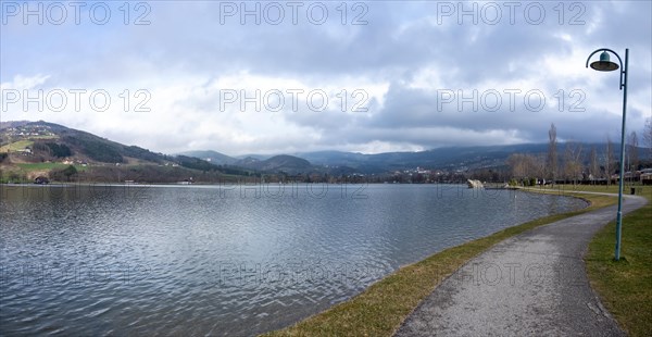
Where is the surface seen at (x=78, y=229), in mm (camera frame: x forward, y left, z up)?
(33375, 20305, -5043)

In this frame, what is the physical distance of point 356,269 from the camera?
19656 millimetres

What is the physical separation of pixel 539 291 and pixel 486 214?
37866 mm

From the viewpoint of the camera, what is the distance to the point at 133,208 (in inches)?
2261

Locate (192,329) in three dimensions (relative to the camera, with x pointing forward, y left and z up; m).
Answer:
(12.11, 3.97, -4.81)

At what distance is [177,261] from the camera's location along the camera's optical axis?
71.8 ft

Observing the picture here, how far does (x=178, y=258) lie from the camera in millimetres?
22719

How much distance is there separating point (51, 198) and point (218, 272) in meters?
71.7

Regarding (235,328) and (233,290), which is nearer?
(235,328)

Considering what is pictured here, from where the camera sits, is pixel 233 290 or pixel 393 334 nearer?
pixel 393 334

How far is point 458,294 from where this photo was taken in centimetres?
1167

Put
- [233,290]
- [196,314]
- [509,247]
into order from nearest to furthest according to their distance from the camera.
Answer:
[196,314] → [233,290] → [509,247]

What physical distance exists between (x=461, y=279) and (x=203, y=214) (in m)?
40.9

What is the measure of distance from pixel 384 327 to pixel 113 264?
17194 millimetres

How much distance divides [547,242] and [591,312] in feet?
38.0

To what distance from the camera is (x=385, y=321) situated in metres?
9.78

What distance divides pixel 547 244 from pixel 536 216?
977 inches

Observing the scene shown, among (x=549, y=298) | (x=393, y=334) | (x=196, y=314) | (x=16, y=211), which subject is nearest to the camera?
(x=393, y=334)

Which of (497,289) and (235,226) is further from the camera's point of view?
(235,226)

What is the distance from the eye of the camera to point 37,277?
18125 millimetres

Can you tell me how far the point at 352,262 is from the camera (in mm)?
21234

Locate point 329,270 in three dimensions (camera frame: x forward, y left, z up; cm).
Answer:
(1945, -18, -486)

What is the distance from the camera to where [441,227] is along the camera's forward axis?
3475cm
